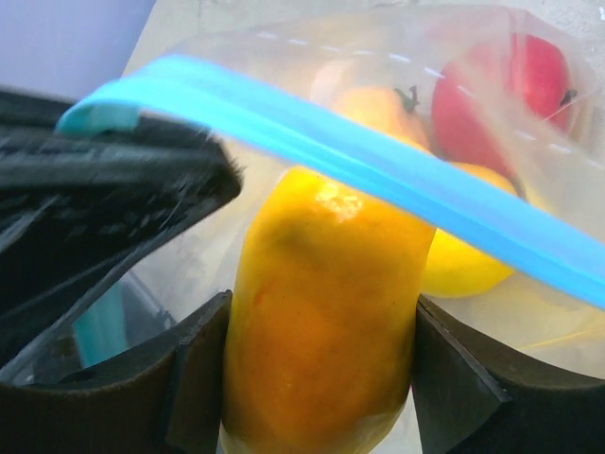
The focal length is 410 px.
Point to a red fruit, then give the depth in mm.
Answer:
[502,96], 265 mm

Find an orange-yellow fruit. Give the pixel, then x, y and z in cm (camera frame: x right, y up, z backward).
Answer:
[322, 274], at (0.5, -1.2, -10.6)

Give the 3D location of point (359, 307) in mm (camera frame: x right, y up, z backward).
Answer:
(15, -21, -107)

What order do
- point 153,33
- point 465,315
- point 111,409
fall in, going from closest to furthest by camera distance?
1. point 111,409
2. point 465,315
3. point 153,33

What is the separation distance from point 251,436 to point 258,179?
0.28 m

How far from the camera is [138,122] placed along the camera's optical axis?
0.263 feet

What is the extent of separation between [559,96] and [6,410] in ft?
0.97

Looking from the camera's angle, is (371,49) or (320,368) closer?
(320,368)

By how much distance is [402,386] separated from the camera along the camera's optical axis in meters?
0.12

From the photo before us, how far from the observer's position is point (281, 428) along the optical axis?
106 millimetres

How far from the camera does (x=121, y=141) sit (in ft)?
0.25

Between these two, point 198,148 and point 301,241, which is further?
point 301,241

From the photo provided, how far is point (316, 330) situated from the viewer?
106mm

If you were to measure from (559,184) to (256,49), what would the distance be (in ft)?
0.93

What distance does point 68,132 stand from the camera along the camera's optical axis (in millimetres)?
71

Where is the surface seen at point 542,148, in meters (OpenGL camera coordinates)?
(0.152, 0.050, -0.251)

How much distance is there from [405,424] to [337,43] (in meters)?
0.30

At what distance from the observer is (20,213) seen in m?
0.07

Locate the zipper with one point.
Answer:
[407,189]

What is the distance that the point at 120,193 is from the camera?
0.08 metres
